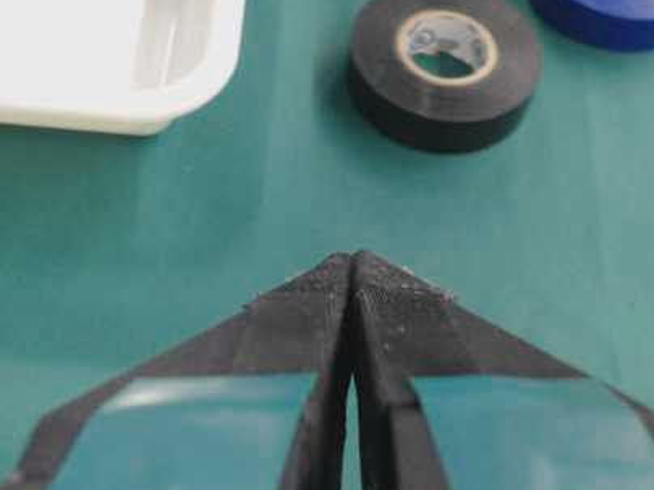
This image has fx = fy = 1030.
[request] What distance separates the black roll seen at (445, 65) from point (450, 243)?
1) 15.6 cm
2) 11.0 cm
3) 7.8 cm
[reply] 3
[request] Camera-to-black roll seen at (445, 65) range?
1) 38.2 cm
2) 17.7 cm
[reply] 1
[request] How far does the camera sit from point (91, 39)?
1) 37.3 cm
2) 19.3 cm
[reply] 1
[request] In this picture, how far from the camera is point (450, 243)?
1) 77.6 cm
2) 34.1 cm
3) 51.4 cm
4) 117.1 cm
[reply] 2
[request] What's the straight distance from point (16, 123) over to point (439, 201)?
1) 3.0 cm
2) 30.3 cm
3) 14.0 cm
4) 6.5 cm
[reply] 3
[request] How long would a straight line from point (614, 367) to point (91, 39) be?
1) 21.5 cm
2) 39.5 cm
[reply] 1
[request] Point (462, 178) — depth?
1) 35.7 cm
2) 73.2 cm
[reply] 1
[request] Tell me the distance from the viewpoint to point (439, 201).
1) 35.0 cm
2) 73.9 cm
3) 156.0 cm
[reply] 1
